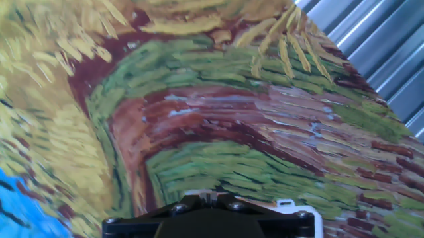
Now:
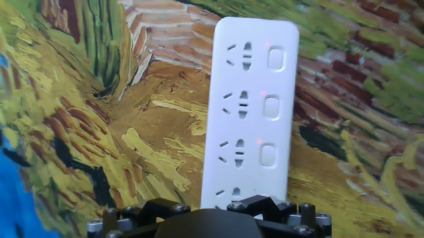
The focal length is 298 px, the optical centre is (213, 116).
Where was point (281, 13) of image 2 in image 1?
[304, 190]
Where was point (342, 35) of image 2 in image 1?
[351, 199]
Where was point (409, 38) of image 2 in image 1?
[400, 193]
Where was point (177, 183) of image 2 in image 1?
out of view
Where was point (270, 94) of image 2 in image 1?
out of view
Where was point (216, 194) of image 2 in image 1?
out of view
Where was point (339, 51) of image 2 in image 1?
[350, 211]
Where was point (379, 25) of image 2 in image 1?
[377, 187]
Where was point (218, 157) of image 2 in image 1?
out of view
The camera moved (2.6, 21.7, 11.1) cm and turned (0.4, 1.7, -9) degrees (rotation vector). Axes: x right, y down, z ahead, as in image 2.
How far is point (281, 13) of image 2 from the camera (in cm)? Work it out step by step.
Match in image 1: (304, 190)
Lens distortion: small
Without the rotation = (304, 190) rotated by (-0.4, -1.7, 9) degrees = (282, 204)
Disparity in y = 204 - 13 = 191 px
Pixels from centre = 204 - 116 = 88 px
Depth = (focal length * move down - pixels from centre * move ahead) / disparity = (298 * 21.7 - 88 * 11.1) / 191 = (6466.6 - 976.8) / 191 = 5489.8 / 191 = 28.7 cm
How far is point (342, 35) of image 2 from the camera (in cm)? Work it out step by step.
Match in image 1: (351, 199)
Lens distortion: small
Without the rotation = (351, 199) rotated by (-0.4, -1.7, 9) degrees = (326, 220)
Disparity in y = 220 - 35 = 185 px
Pixels from centre = 220 - 116 = 104 px
Depth = (focal length * move down - pixels from centre * move ahead) / disparity = (298 * 21.7 - 104 * 11.1) / 185 = (6466.6 - 1154.4) / 185 = 5312.2 / 185 = 28.7 cm
